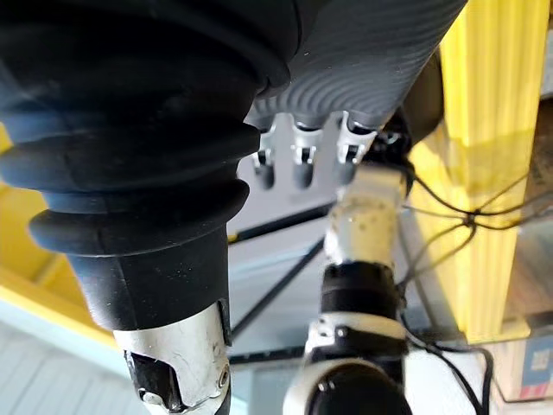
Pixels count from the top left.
the spot at pixel (x=159, y=75) depth value (centimetres) ... 4.8
more distant: the spot at pixel (x=265, y=72) or the spot at pixel (x=394, y=173) ... spot at pixel (x=394, y=173)
distance camera to the spot at pixel (x=346, y=267) (centimetres) ... 28.0
which farther the spot at pixel (x=385, y=54) or the spot at pixel (x=378, y=233) ... spot at pixel (x=378, y=233)
Euclidean distance the spot at pixel (x=378, y=233) to the spot at pixel (x=346, y=267) (centimetres) ... 5.1
estimated depth of the spot at pixel (x=157, y=256) (centimetres) ... 7.0
Euclidean distance the spot at pixel (x=159, y=75) to the spot at pixel (x=157, y=256) (centimetres) ... 4.3
